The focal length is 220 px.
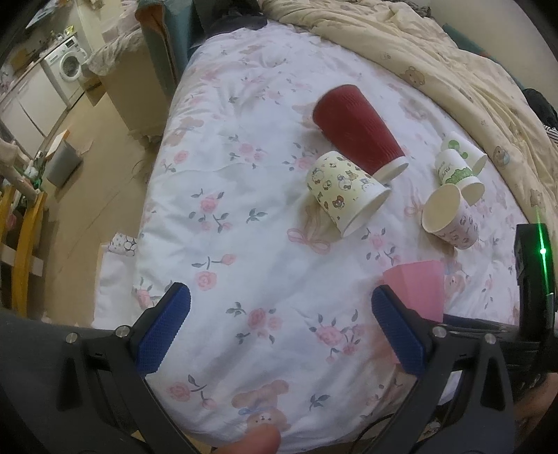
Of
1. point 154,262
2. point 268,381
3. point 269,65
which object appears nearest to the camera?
point 268,381

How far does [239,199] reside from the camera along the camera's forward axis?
0.237m

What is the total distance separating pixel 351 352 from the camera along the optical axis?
172 mm

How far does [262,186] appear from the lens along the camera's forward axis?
24.6 centimetres

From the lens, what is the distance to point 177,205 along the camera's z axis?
0.215 metres

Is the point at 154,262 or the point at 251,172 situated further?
the point at 251,172

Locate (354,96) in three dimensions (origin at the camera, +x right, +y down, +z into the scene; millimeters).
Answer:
(94, -163, 227)

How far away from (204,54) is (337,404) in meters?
0.631

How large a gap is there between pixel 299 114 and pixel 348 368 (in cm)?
34.2

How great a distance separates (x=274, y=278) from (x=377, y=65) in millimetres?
588

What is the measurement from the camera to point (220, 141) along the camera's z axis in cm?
26.1

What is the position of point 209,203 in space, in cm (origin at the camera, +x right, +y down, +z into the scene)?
(-7.8, -2.3, 22.8)

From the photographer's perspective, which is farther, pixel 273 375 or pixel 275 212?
pixel 275 212

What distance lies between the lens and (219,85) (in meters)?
0.325

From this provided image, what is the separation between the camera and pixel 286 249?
0.216 m

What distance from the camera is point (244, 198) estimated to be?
0.238 metres

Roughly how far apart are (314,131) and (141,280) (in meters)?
0.291

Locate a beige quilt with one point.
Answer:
(436,52)
